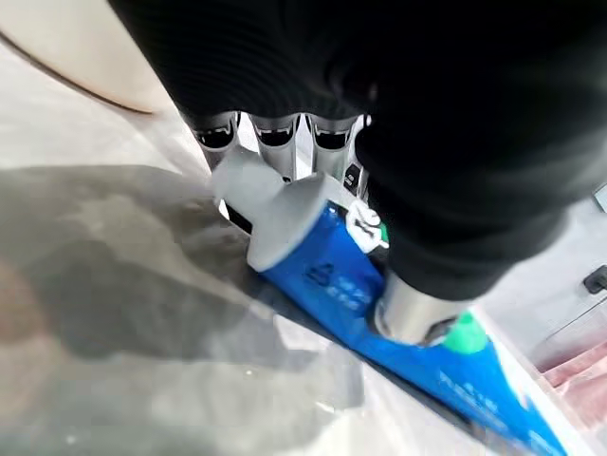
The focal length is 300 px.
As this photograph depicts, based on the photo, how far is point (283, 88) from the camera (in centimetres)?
7.3

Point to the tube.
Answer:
(326, 275)

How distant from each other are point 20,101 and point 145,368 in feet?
0.411

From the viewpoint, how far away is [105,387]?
0.093 metres

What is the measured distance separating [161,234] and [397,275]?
10.4 cm

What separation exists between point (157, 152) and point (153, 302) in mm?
88

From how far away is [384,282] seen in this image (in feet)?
0.404

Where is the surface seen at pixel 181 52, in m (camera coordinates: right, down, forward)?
(-0.029, -0.044, 0.068)

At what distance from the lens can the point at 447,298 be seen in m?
0.092

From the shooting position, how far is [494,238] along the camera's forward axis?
63 mm

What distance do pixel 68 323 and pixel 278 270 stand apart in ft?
0.253

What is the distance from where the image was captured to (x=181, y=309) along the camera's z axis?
121 mm

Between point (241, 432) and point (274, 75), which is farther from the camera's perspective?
point (241, 432)

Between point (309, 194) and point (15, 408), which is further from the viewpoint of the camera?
point (309, 194)

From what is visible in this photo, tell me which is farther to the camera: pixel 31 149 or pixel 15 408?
pixel 31 149

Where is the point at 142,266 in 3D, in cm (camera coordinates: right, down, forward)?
(-6.8, 0.9, 12.1)

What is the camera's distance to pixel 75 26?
0.152 m

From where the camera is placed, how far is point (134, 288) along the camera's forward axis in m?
0.114
